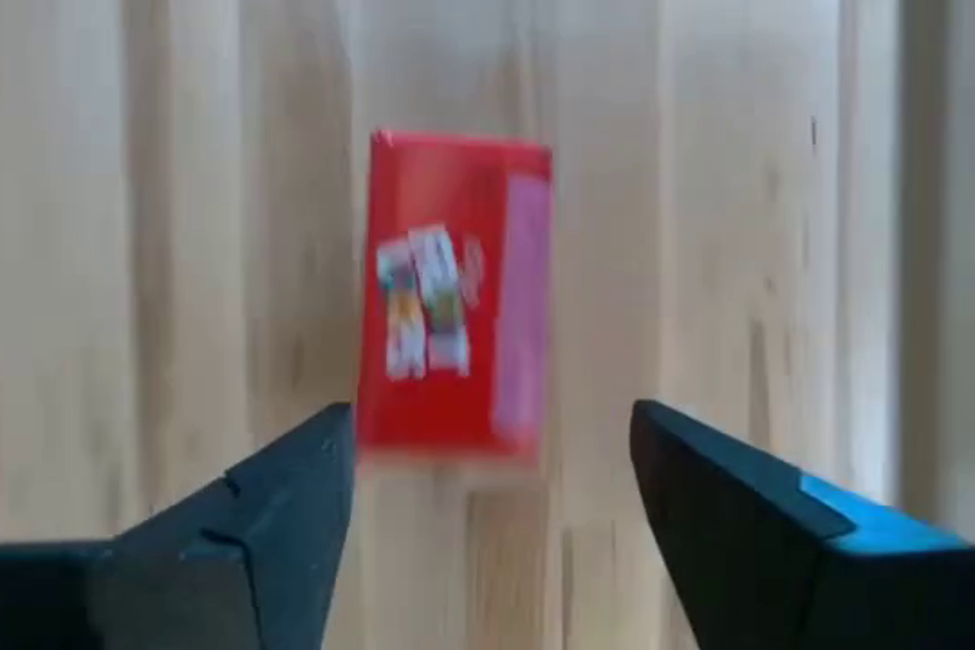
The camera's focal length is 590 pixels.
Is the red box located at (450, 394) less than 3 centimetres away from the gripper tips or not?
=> yes
